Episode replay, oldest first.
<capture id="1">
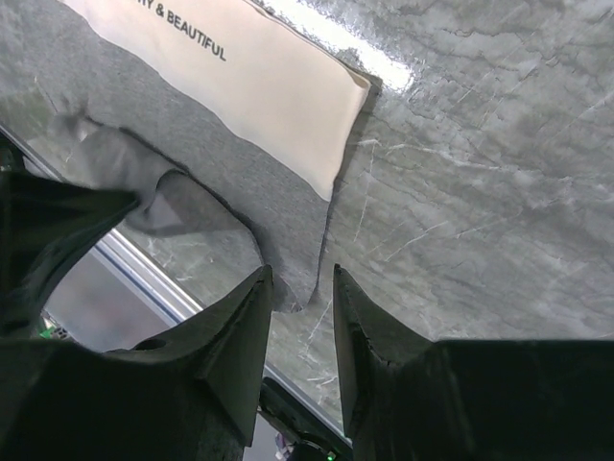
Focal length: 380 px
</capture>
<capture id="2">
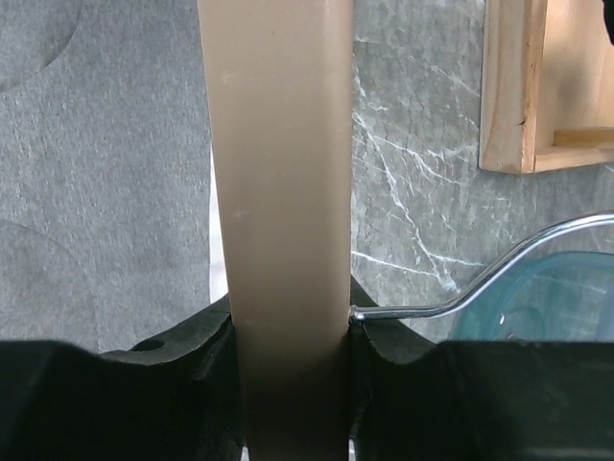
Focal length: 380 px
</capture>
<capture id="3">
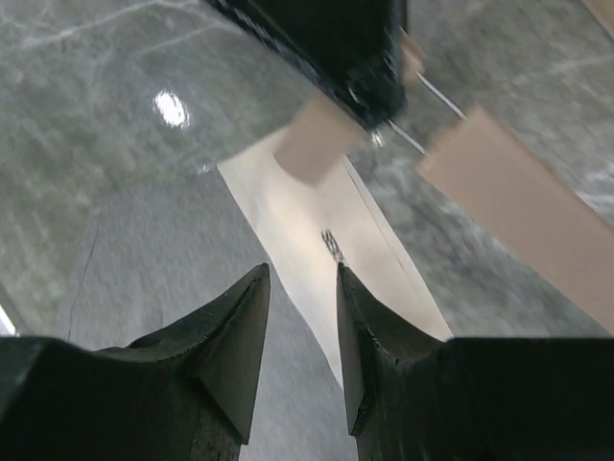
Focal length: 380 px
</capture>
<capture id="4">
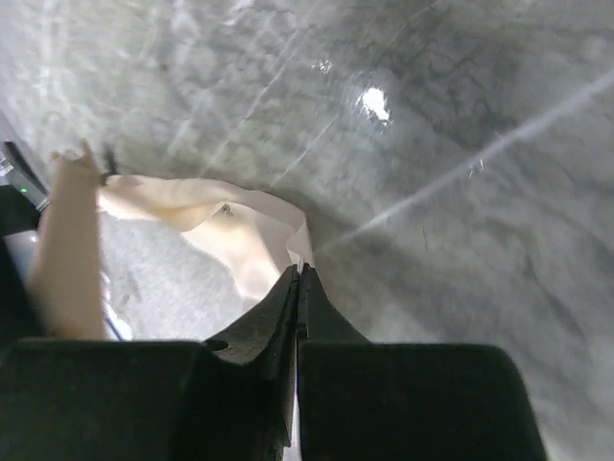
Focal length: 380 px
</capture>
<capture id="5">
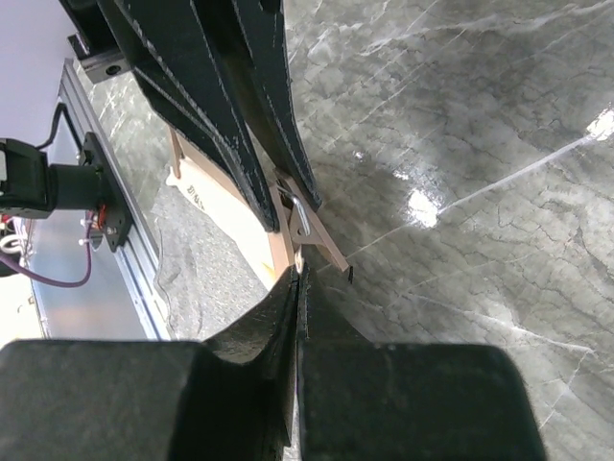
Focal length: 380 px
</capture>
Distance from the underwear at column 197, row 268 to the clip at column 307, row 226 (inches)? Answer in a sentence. The real-world distance between the clip at column 307, row 226 and the underwear at column 197, row 268 is approximately 10.1 inches.
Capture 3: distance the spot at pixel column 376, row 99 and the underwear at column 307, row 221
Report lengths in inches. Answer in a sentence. The segment joining the spot at pixel column 376, row 99 and the underwear at column 307, row 221 has a length of 5.8 inches.
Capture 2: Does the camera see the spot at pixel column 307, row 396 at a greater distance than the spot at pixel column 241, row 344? no
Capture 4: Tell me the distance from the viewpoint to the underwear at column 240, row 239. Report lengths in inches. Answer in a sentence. In camera coordinates, the underwear at column 240, row 239 has a depth of 8.1 inches.
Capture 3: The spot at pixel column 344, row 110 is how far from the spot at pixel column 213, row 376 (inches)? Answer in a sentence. The distance separating the spot at pixel column 213, row 376 and the spot at pixel column 344, row 110 is roughly 3.2 inches.
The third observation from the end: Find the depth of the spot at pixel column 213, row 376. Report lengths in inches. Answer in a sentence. The spot at pixel column 213, row 376 has a depth from the camera of 3.0 inches.
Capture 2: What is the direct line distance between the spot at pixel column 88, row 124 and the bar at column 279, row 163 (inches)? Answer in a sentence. Going straight from the spot at pixel column 88, row 124 to the bar at column 279, row 163 covers 9.5 inches.
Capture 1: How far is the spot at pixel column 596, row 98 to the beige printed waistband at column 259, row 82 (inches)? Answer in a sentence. From the spot at pixel column 596, row 98 to the beige printed waistband at column 259, row 82 it is 6.4 inches.
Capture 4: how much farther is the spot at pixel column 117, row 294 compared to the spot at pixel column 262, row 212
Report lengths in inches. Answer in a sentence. Behind the spot at pixel column 262, row 212, at a greater camera distance, sits the spot at pixel column 117, row 294, by 8.2 inches.
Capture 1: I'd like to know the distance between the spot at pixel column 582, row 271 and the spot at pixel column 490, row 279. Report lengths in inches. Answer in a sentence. The estimated distance from the spot at pixel column 490, row 279 to the spot at pixel column 582, row 271 is 1.6 inches.
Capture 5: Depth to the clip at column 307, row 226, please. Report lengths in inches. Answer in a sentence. The distance from the camera to the clip at column 307, row 226 is 6.1 inches.
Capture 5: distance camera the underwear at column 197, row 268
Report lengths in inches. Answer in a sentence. The depth at the underwear at column 197, row 268 is 14.9 inches.
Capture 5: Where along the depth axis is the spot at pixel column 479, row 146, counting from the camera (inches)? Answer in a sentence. Looking through the camera, the spot at pixel column 479, row 146 is about 7.5 inches away.
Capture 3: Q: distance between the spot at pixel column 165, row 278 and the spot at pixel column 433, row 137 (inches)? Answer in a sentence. In the real scene, the spot at pixel column 165, row 278 and the spot at pixel column 433, row 137 are separated by 8.1 inches, point to point.
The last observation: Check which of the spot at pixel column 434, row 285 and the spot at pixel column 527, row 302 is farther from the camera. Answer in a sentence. Of the two, the spot at pixel column 434, row 285 and the spot at pixel column 527, row 302, the farther is the spot at pixel column 434, row 285.
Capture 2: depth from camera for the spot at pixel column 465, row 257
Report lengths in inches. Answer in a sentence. Looking through the camera, the spot at pixel column 465, row 257 is about 16.0 inches away.
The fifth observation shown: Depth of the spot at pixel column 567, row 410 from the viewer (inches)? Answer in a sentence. Judging by eye, the spot at pixel column 567, row 410 is 6.6 inches from the camera.
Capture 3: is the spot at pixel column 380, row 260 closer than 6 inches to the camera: no
